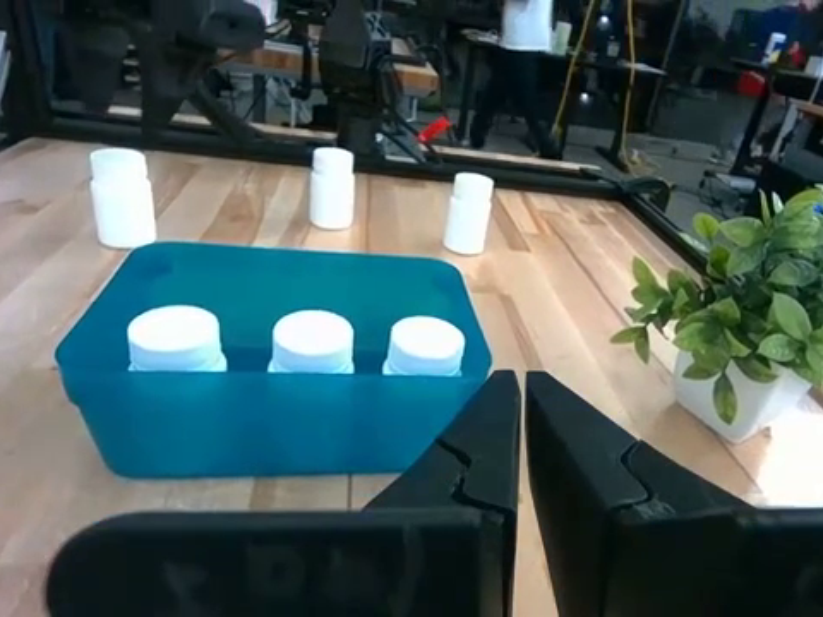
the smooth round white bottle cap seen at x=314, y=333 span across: 0.035 m
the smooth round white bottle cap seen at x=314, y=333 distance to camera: 0.254 m
